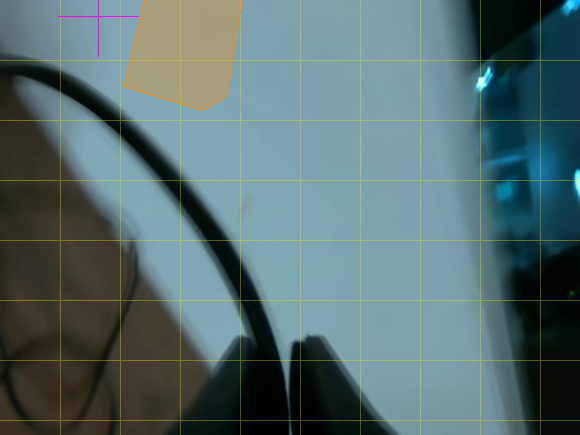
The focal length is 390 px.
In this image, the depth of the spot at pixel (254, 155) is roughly 380mm.
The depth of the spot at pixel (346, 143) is 362mm.
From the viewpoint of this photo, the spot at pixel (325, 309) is 446mm away.
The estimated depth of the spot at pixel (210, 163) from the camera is 391mm.
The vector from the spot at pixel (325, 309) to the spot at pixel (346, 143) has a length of 192mm.
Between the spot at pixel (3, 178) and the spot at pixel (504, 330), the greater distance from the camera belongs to the spot at pixel (504, 330).
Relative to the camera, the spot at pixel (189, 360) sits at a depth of 514mm.
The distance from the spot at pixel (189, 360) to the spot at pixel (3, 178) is 309mm.
